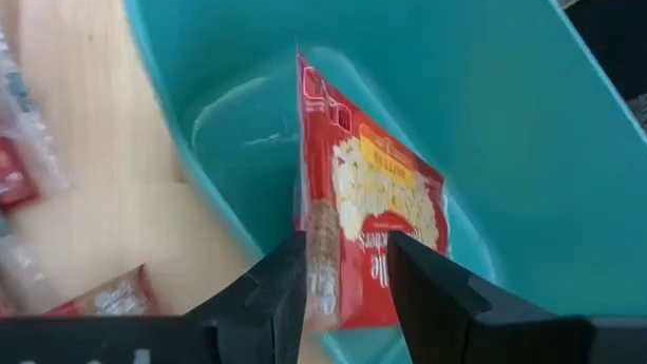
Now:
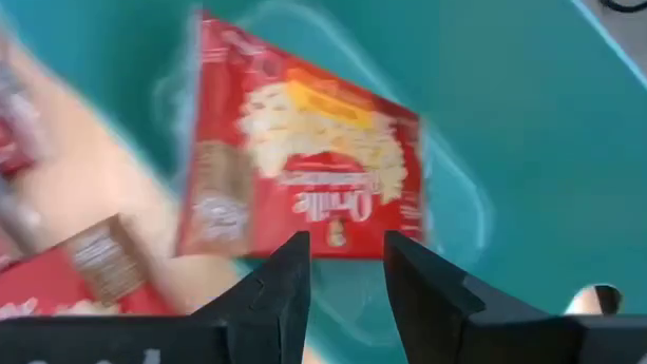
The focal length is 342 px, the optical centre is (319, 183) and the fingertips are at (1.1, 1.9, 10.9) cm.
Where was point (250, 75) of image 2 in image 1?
[334, 127]
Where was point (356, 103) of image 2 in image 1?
[403, 162]
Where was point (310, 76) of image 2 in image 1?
[372, 132]
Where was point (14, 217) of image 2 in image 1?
[10, 265]
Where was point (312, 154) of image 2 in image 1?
[379, 214]
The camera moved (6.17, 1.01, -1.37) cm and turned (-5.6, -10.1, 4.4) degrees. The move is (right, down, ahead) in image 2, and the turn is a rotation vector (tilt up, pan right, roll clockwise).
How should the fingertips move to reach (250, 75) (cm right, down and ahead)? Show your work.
Match in image 1: (334, 127)
Lens distortion: small
Without the rotation = (334, 127) rotated by (5.6, 10.1, -4.4) degrees = (391, 87)
Parallax in x = 391 − 250 = 141 px
Pixels from centre = 391 − 319 = 72 px
Depth = (focal length × move right − pixels from centre × move ahead) / parallax = (342 × 6.17 − 72 × (-1.37)) / 141 = (2110.14 − (-98.64)) / 141 = 2208.78 / 141 = 15.7 cm
Right of the camera = (x − centre x) × depth / focal length = (250 − 319) × 15.7 / 342 = -3.2 cm
Down from the camera = (y − centre y) × depth / focal length = (75 − 183) × 15.7 / 342 = -5.0 cm
From the fingertips = (right, down, depth) − fingertips = (-3.2, -5.0, 15.7) − (1.1, 1.9, 10.9) = (-4.3, -6.9, 4.8) cm
Between the fingers? no
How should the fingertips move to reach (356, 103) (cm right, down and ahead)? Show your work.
Match in image 1: (403, 162)
Lens distortion: small
Without the rotation = (403, 162) rotated by (5.6, 10.1, -4.4) degrees = (469, 116)
Parallax in x = 469 − 356 = 113 px
Pixels from centre = 469 − 319 = 150 px
Depth = (focal length × move right − pixels from centre × move ahead) / parallax = (342 × 6.17 − 150 × (-1.37)) / 113 = (2110.14 − (-205.5)) / 113 = 2315.64 / 113 = 20.5 cm
Right of the camera = (x − centre x) × depth / focal length = (356 − 319) × 20.5 / 342 = 2.2 cm
Down from the camera = (y − centre y) × depth / focal length = (103 − 183) × 20.5 / 342 = -4.8 cm
From the fingertips = (right, down, depth) − fingertips = (2.2, -4.8, 20.5) − (1.1, 1.9, 10.9) = (1.1, -6.7, 9.6) cm
Between the fingers? no
